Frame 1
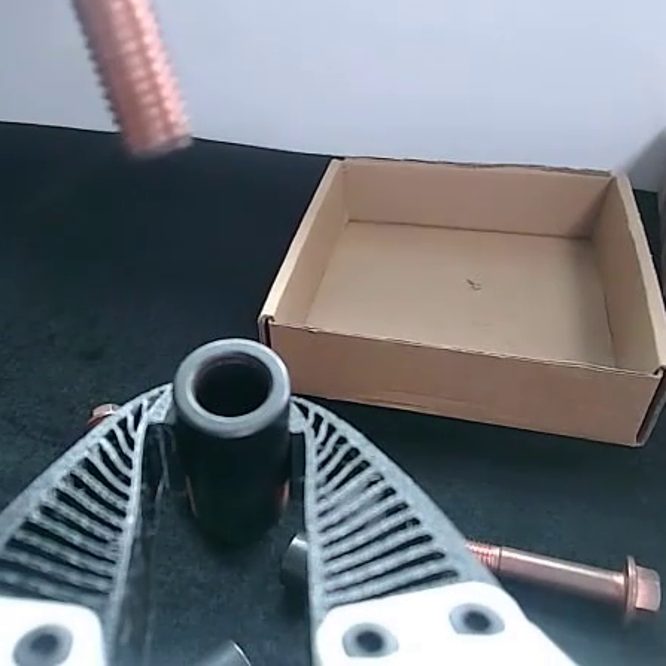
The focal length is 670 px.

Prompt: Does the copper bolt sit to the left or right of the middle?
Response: right

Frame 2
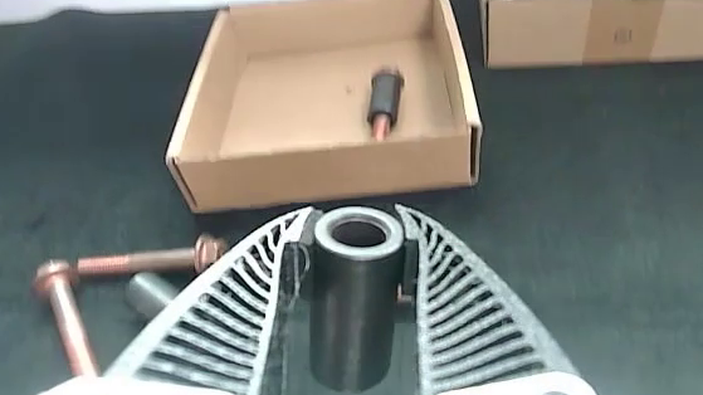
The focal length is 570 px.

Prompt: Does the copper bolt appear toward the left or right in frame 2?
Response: left

